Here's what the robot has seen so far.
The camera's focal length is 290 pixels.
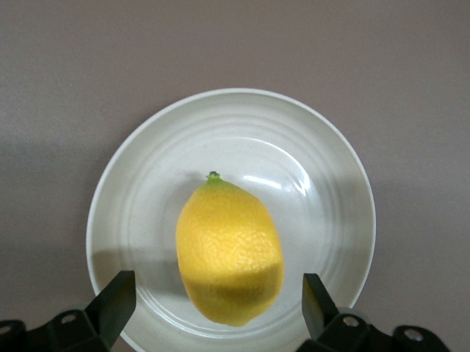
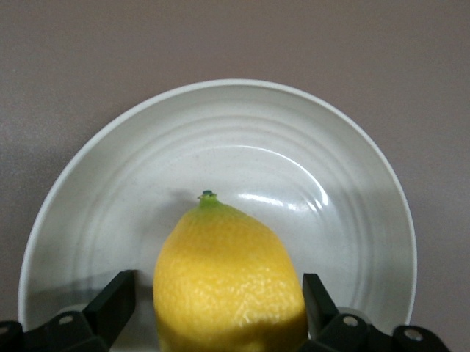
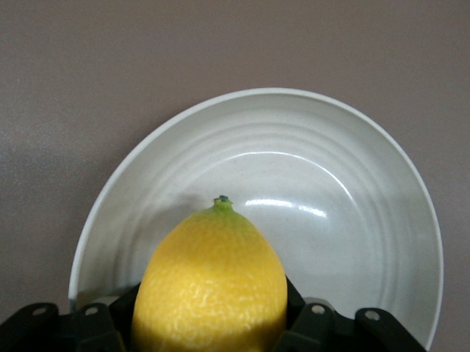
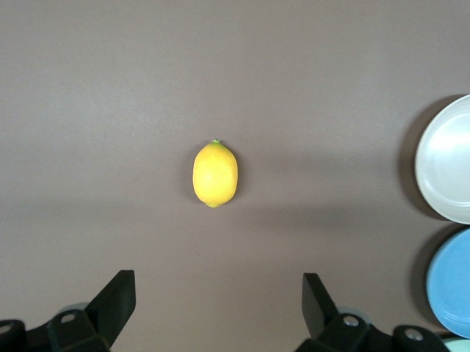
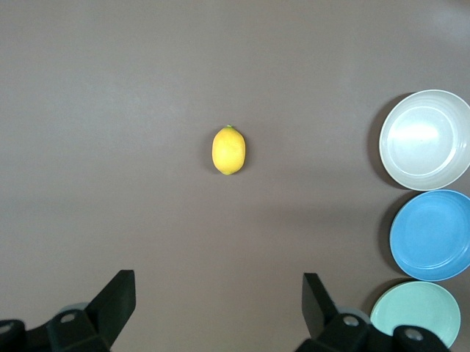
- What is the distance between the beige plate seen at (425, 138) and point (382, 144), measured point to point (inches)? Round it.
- Estimated: 4 inches.
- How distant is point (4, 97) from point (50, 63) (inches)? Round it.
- Approximately 4 inches.
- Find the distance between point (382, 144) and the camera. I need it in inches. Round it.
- Its depth is about 22 inches.
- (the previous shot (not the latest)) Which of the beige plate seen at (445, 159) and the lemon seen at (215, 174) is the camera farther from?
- It would be the beige plate.
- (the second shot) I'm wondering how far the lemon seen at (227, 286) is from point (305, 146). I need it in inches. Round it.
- I get 4 inches.
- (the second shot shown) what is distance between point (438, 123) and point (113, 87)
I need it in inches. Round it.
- Close to 8 inches.
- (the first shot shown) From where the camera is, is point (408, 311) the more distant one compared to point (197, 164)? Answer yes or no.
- yes
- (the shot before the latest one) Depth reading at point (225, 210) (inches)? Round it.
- The camera is 17 inches from point (225, 210).
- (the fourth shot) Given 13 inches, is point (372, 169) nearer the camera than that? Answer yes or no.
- no
